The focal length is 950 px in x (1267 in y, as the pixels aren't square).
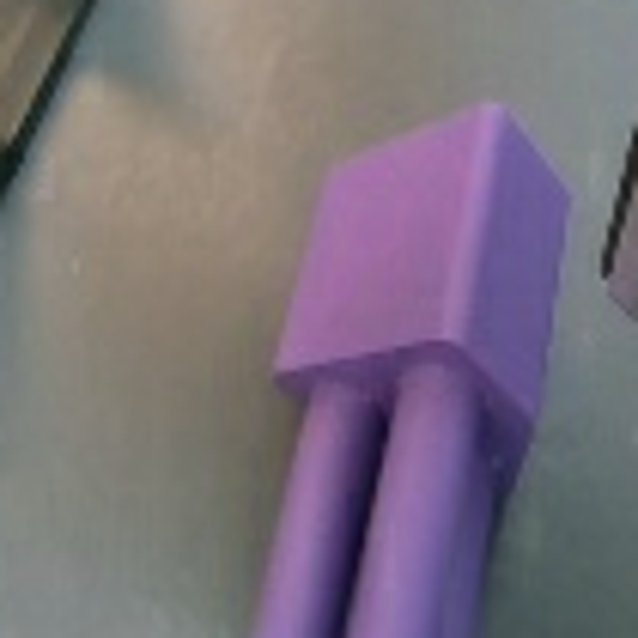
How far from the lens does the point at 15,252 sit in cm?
23.8

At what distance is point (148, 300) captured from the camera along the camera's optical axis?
0.762ft

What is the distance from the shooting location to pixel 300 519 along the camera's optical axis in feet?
0.614

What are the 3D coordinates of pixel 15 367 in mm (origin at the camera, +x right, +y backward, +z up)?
(-70, -226, -8)

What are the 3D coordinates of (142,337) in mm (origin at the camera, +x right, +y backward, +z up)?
(-41, -229, -3)

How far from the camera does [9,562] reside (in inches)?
8.29

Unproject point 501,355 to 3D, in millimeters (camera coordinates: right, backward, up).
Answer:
(34, -174, -5)

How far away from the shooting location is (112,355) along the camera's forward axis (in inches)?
8.96

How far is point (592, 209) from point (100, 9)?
0.141 meters

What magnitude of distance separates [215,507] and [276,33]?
103 mm

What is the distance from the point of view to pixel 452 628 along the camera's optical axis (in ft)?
0.608

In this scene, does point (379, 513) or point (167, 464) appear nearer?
point (379, 513)

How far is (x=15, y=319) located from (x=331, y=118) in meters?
0.088

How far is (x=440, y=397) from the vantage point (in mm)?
173

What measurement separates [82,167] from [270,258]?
0.174 feet

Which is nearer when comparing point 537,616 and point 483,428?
point 483,428

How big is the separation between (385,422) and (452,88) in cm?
9.0

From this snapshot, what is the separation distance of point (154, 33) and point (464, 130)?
111 millimetres

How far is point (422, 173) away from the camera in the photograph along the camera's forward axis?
190mm

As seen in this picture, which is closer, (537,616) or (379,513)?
(379,513)

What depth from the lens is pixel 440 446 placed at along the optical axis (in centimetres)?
17.1
